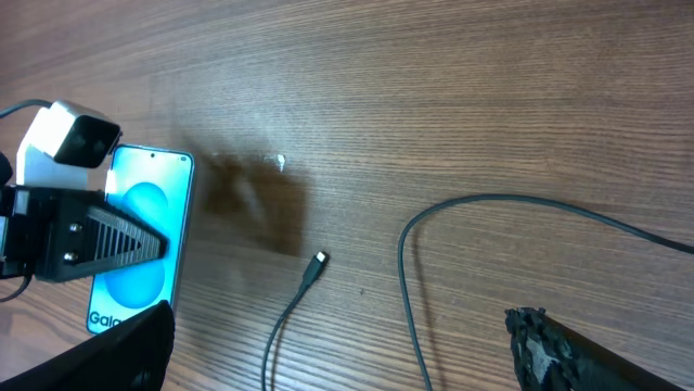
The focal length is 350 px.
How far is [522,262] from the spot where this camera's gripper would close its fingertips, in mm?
195

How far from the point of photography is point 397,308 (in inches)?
10.98

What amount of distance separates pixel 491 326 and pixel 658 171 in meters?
0.145

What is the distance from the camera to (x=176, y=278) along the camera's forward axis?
0.256 m

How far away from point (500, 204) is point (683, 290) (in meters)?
0.112

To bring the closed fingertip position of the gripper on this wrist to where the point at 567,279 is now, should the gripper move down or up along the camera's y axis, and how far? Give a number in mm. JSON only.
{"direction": "down", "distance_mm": 22}

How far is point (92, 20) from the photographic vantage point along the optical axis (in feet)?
1.516

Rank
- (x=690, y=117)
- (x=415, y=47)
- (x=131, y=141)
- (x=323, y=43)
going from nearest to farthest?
(x=690, y=117) → (x=415, y=47) → (x=323, y=43) → (x=131, y=141)

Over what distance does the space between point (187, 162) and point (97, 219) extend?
0.240 feet

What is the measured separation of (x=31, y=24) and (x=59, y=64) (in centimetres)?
10.2

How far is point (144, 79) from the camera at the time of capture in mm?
415

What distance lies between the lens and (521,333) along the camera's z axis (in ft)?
0.297

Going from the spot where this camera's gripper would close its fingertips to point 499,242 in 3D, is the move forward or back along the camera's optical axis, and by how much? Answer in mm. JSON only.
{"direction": "forward", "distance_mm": 156}

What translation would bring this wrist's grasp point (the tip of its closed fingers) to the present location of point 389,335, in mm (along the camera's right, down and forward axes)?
(38, 78, 186)

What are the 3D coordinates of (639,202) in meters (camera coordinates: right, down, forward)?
(0.186, 0.005, 0.218)

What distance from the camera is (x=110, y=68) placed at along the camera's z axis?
0.443m

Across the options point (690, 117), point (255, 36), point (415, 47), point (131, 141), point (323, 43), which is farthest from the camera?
point (131, 141)

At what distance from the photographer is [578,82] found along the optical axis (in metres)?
0.233

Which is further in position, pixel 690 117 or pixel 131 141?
pixel 131 141

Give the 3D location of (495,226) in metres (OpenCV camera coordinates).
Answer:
(0.109, 0.023, 0.252)

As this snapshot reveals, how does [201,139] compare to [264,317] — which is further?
[201,139]

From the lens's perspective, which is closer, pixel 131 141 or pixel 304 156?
pixel 304 156

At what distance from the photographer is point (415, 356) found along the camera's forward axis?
27.3 cm

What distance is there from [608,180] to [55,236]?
1.221 ft

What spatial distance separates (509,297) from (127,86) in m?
0.470

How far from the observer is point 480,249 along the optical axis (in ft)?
0.838

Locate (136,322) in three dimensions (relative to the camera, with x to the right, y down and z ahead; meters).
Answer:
(-0.047, 0.029, 0.079)
